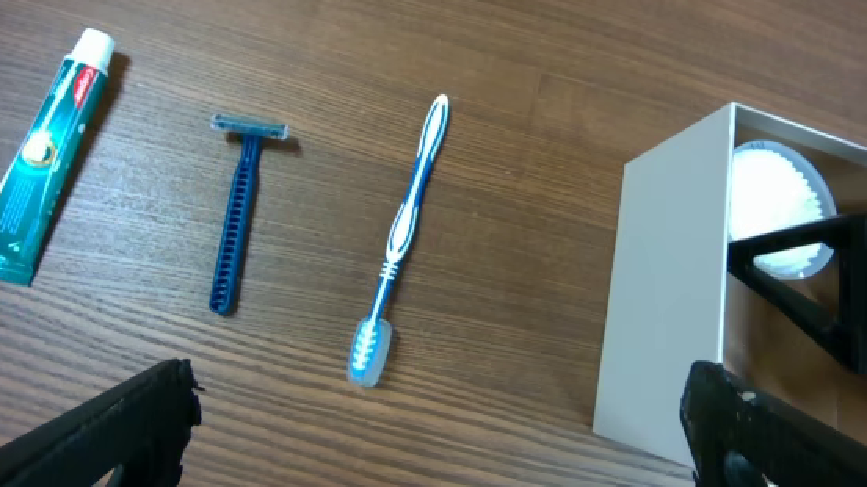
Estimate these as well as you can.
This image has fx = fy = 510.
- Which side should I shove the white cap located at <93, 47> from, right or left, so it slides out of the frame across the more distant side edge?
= left
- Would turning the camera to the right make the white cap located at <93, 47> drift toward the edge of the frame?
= yes
